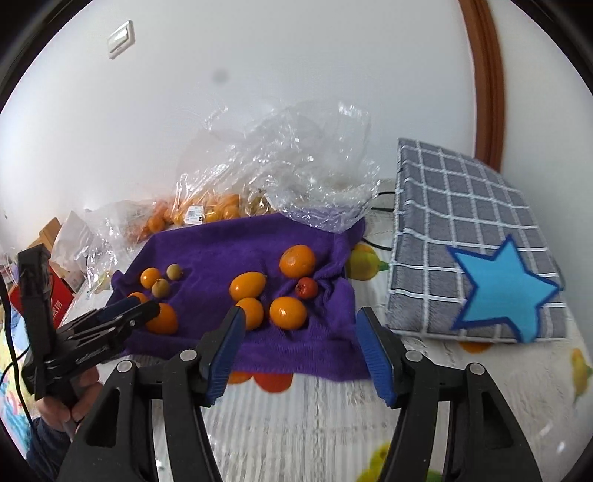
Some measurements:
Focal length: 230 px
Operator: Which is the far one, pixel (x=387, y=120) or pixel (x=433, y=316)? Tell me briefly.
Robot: It would be pixel (x=387, y=120).
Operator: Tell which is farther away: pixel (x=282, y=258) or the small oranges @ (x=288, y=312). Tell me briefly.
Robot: The more distant is pixel (x=282, y=258).
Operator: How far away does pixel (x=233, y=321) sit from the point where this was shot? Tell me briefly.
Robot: Maybe 3.7 inches.
